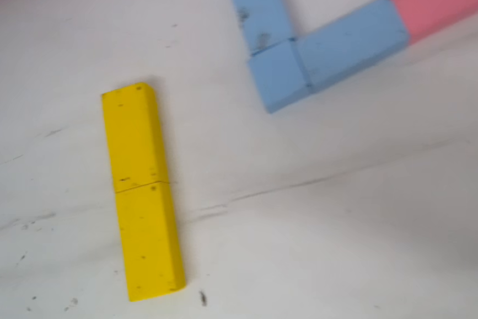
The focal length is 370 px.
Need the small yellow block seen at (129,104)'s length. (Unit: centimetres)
5.8 centimetres
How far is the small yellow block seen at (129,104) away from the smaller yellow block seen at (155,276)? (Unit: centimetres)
9.8 centimetres
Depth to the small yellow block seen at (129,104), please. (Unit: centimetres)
22.8 centimetres
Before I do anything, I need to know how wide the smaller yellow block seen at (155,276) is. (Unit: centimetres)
3.3 centimetres
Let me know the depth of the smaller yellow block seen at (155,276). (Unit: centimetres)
21.1 centimetres
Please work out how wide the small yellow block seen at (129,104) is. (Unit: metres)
0.033 metres
